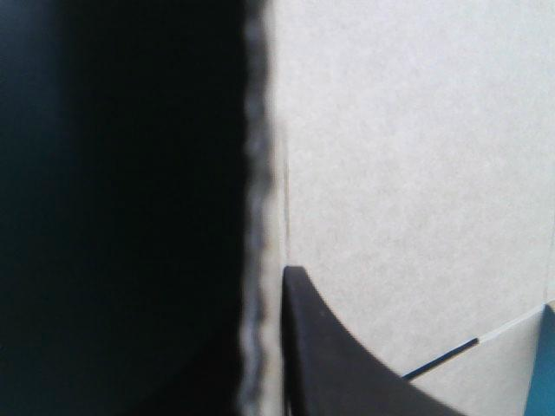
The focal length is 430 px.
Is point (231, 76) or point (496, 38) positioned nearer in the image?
point (231, 76)

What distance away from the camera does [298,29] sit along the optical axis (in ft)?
0.43

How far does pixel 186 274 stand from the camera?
13.4 cm

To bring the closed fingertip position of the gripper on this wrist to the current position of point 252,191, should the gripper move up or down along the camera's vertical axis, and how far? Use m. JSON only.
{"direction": "up", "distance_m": 0.030}

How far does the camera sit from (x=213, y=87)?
0.12m

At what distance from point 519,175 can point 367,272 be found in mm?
96

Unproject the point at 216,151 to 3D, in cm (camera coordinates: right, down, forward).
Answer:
(-1.7, -1.1, 12.8)

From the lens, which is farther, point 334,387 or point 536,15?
point 536,15

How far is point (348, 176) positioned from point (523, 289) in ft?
0.50

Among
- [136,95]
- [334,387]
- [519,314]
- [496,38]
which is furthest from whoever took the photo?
[519,314]

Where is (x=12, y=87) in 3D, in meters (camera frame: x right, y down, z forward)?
(-0.059, -0.022, 0.098)

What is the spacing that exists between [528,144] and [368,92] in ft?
0.34

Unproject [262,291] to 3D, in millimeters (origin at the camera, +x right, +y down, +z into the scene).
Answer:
(-3, 25, 100)

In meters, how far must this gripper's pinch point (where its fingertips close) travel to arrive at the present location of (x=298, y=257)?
0.04

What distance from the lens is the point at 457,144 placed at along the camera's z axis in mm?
180

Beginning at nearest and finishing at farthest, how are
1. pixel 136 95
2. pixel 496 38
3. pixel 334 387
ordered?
1. pixel 334 387
2. pixel 136 95
3. pixel 496 38

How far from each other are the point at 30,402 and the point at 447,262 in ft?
0.55

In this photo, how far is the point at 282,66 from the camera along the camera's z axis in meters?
0.13

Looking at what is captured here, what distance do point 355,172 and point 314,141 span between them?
0.076ft

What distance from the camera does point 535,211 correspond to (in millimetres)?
224

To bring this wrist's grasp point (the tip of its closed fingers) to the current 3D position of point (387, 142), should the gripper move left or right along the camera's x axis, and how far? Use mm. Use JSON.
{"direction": "right", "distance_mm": 41}

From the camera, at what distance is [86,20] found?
10.2 cm

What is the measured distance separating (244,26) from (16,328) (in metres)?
0.10

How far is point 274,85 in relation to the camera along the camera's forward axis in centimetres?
13.1

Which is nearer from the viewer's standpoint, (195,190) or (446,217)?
(195,190)

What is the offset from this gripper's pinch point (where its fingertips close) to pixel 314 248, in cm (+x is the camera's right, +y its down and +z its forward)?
(1.3, -0.9, 3.7)

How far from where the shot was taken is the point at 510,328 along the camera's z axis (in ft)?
0.80
